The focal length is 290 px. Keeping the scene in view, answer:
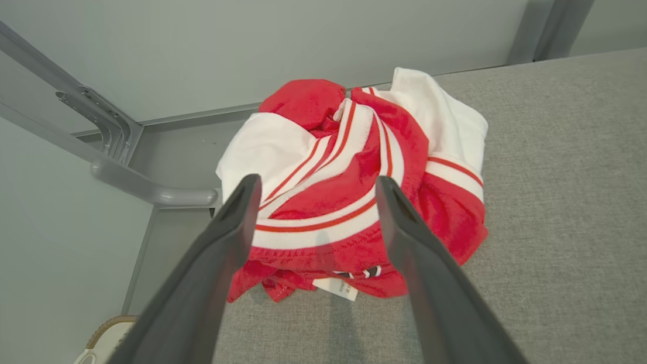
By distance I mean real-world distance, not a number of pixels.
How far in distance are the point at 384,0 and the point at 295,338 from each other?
49.6 centimetres

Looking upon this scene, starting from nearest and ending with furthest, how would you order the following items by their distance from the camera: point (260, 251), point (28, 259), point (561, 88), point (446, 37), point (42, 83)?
1. point (260, 251)
2. point (561, 88)
3. point (28, 259)
4. point (446, 37)
5. point (42, 83)

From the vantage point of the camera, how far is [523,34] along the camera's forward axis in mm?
500

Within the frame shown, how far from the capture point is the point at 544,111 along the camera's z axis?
0.222 meters

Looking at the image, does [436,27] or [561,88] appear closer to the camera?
[561,88]

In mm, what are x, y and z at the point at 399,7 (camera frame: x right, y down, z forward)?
(127, -294, 467)

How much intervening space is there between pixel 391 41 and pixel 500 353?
22.26 inches

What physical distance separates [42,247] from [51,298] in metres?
0.086

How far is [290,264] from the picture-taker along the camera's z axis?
0.171m

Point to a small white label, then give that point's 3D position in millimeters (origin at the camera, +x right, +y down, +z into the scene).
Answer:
(336, 287), at (9, 72, 201)

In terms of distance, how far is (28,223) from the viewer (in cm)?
40.0

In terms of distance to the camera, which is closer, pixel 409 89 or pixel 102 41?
pixel 409 89

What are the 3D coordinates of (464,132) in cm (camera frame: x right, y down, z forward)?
(10.1, -3.6, 20.8)

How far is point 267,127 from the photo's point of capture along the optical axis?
227mm

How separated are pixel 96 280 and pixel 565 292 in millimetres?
667

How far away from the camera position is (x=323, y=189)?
0.583 ft

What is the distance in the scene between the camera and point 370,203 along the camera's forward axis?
0.170 metres

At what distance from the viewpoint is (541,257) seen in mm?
178
